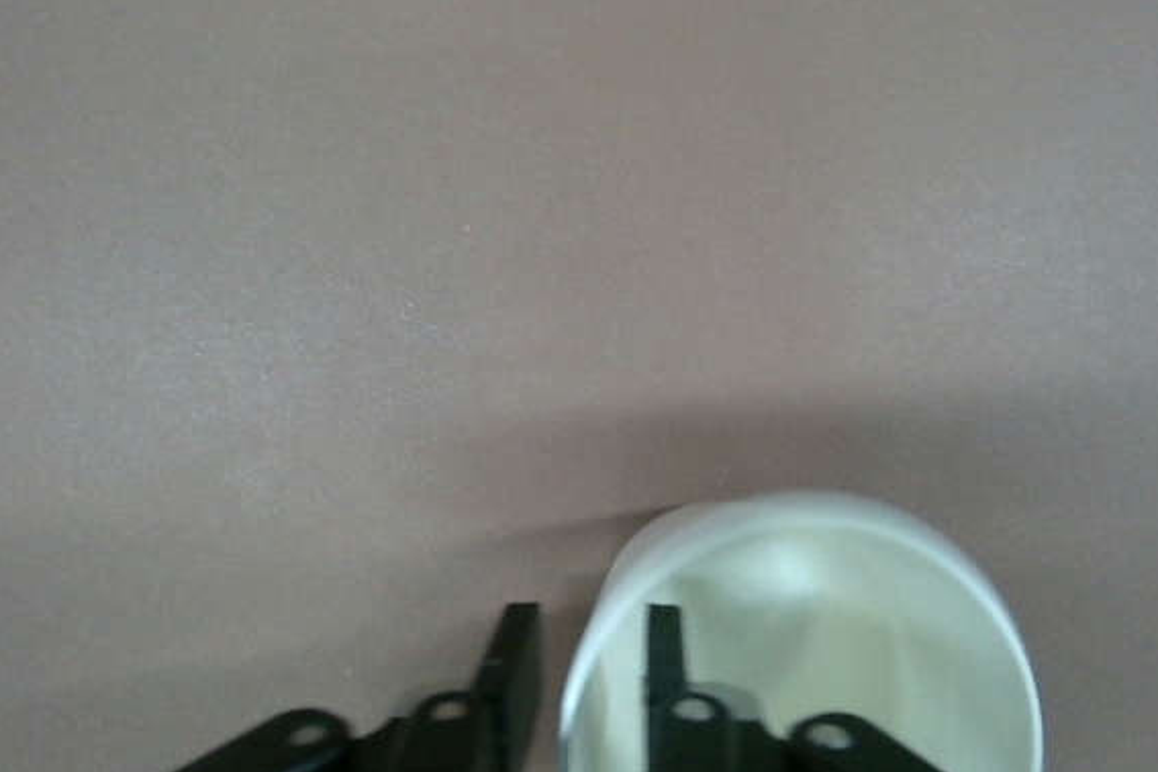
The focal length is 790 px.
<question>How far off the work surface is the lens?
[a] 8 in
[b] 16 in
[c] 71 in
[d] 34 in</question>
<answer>[a]</answer>
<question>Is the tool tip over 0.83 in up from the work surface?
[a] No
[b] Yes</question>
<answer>[b]</answer>
